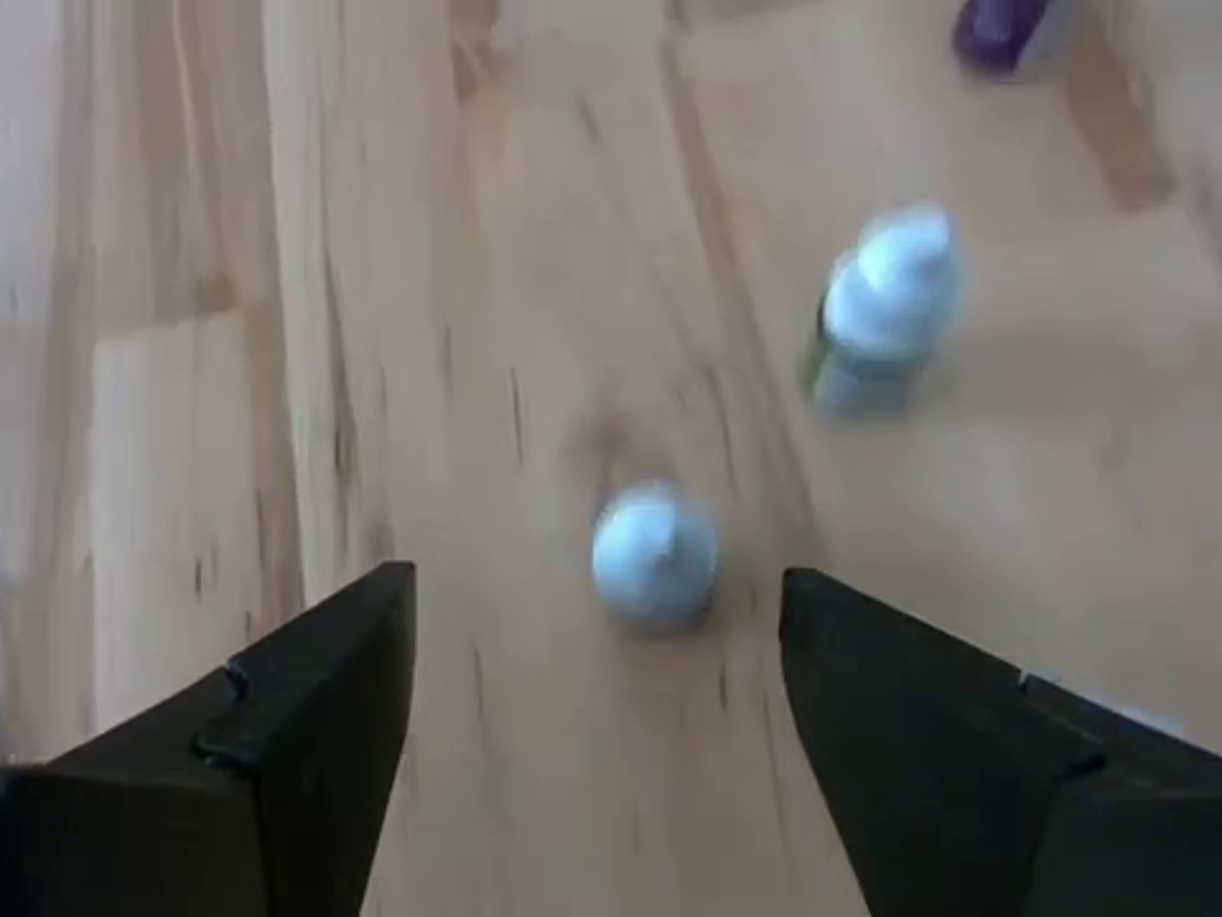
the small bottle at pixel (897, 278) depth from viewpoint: 4 in
